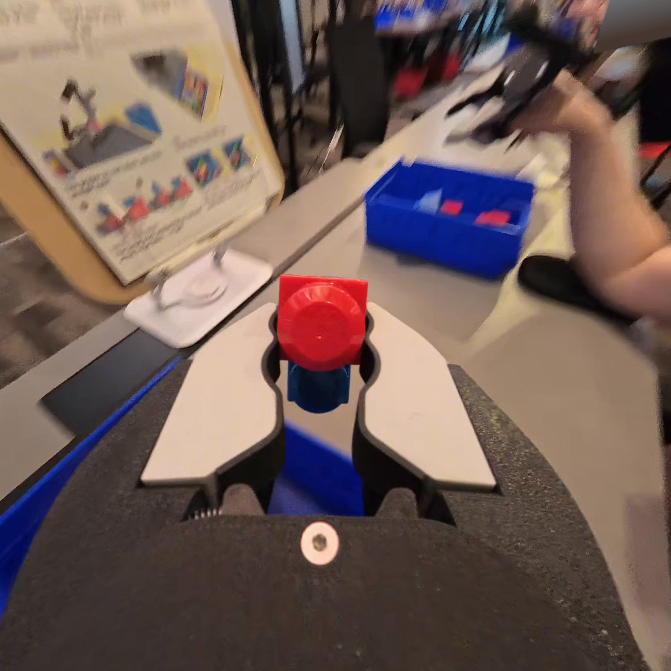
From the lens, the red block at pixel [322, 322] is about 9.4 cm away.
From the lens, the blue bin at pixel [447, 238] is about 56.3 cm away.
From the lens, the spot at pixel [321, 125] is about 335.9 cm away.
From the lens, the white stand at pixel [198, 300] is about 52.4 cm away.
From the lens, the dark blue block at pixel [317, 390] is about 11.9 cm away.
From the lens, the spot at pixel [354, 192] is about 81.1 cm away.
